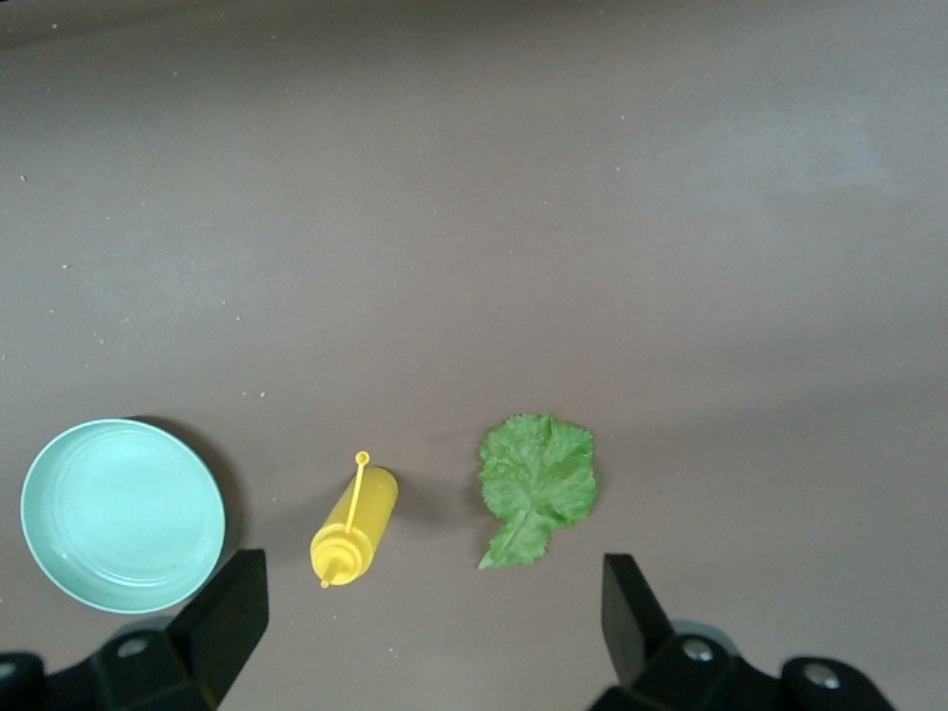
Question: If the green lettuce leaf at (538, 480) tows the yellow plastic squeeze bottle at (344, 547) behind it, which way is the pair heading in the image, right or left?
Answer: right

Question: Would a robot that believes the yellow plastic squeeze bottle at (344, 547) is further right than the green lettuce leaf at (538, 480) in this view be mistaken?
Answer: yes

